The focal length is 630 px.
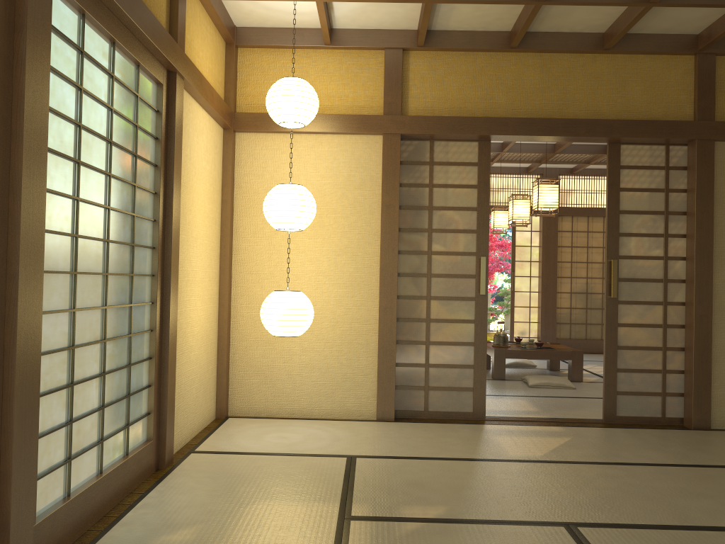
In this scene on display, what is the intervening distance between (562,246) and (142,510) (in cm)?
864

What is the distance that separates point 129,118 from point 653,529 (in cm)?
306

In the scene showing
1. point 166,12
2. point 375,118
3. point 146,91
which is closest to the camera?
point 146,91

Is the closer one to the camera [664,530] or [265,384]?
[664,530]

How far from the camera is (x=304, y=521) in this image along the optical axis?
9.07 ft

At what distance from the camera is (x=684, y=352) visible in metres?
4.99

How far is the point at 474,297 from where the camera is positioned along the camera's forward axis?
5030 millimetres

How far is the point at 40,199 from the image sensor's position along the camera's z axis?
6.98ft

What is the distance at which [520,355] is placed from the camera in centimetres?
707

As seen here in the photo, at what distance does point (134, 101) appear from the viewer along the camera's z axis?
313 centimetres

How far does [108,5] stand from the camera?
2.69 meters

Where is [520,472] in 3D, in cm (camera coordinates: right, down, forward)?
(89, 114, 356)

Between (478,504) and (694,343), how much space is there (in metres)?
2.73

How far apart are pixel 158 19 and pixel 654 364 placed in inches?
170

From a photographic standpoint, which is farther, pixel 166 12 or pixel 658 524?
pixel 166 12

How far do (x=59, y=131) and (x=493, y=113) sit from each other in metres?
3.42

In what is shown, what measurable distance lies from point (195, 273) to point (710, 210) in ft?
12.7

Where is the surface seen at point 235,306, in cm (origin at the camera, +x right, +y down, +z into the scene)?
(-100, 27, 493)

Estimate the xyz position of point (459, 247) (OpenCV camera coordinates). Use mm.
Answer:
(781, -196, 5038)

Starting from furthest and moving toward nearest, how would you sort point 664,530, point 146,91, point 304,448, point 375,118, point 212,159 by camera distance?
point 375,118 > point 212,159 > point 304,448 > point 146,91 > point 664,530

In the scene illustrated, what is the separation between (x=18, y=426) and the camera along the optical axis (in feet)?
6.66

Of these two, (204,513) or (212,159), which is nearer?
(204,513)

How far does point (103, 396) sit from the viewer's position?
2817 millimetres
